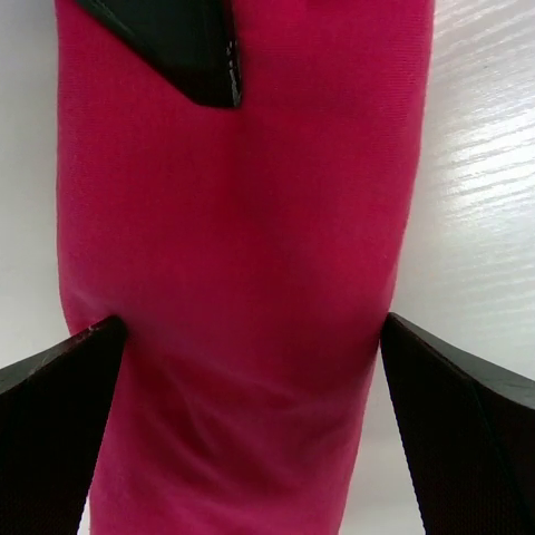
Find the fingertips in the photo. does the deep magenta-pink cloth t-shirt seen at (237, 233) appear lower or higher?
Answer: The deep magenta-pink cloth t-shirt seen at (237, 233) is higher in the photo.
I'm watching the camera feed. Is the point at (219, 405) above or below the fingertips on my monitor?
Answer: In the photo, the point at (219, 405) is below the fingertips.
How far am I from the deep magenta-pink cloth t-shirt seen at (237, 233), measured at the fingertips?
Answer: The distance separating the deep magenta-pink cloth t-shirt seen at (237, 233) from the fingertips is 4.6 cm.
